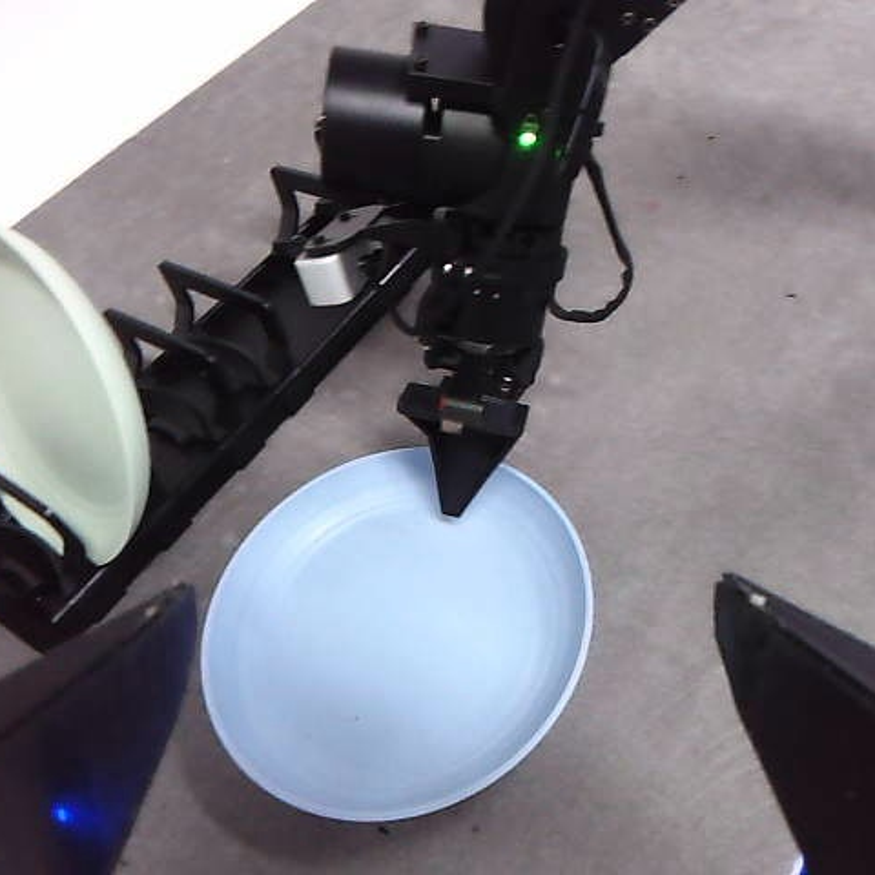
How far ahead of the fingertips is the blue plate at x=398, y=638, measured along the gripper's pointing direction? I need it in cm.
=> 24.8cm.
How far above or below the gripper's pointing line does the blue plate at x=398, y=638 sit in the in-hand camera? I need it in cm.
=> Down 17.4cm.
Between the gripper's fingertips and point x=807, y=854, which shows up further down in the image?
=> Point x=807, y=854.
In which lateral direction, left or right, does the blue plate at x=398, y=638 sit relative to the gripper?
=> Left.
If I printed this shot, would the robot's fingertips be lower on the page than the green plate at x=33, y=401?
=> Yes.
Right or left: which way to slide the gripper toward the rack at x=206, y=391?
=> Left.
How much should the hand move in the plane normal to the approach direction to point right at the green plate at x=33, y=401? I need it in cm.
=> Left 24.8cm, then down 7.8cm.
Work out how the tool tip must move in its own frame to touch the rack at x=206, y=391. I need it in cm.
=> Left 16.2cm, then down 8.7cm, then forward 39.9cm.
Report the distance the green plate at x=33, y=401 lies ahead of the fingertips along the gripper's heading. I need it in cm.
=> 34.9cm.
